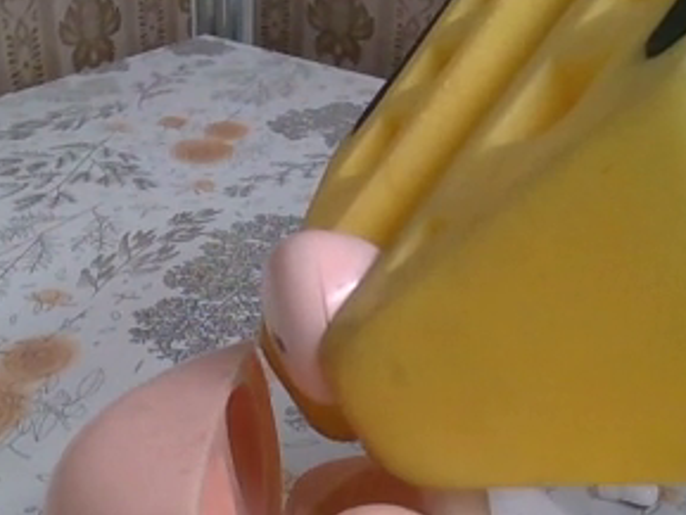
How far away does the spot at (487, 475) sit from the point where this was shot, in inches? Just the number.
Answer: 2.8
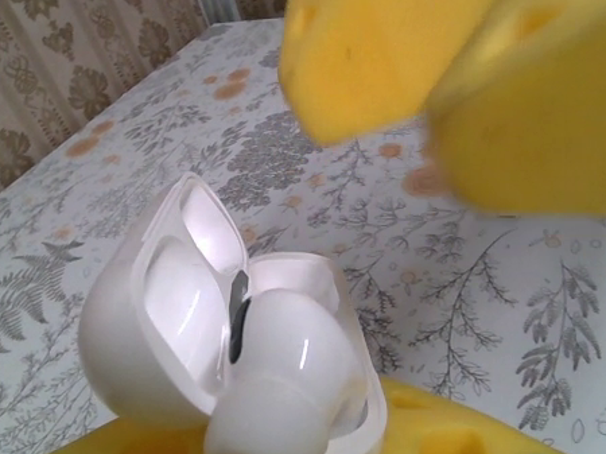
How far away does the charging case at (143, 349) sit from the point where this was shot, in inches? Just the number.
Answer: 2.1
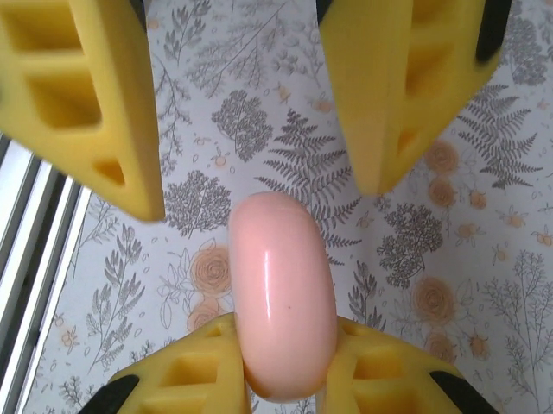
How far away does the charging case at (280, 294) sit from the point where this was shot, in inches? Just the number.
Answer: 2.5
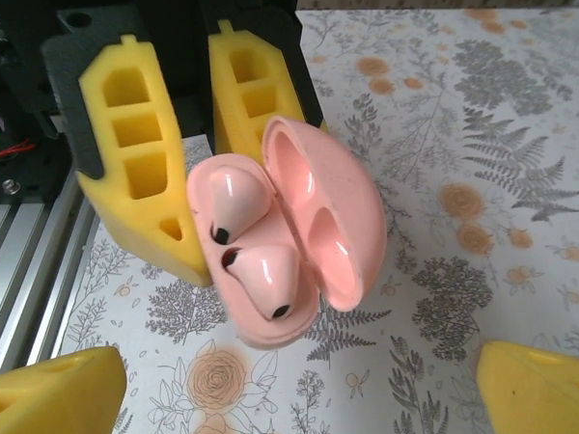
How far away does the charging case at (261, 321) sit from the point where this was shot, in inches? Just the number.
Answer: 3.2
